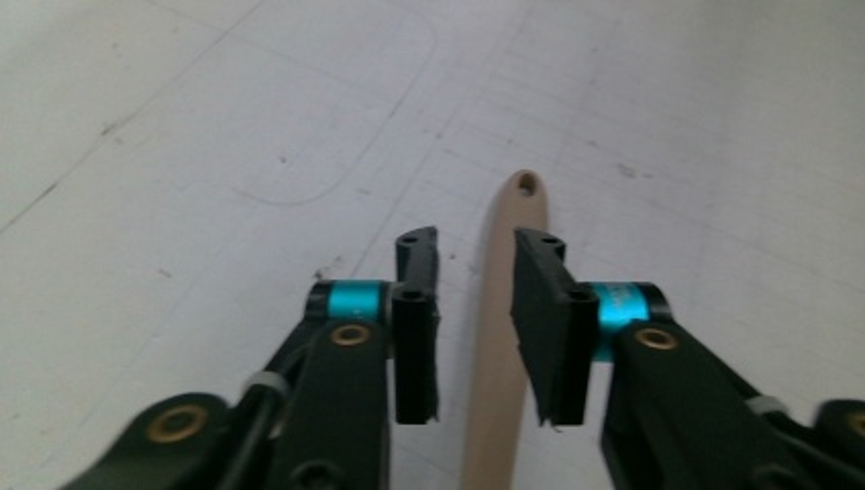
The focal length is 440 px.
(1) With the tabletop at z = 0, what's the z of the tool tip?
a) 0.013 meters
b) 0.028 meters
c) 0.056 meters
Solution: c) 0.056 meters
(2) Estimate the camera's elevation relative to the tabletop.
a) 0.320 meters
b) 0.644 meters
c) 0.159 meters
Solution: c) 0.159 meters
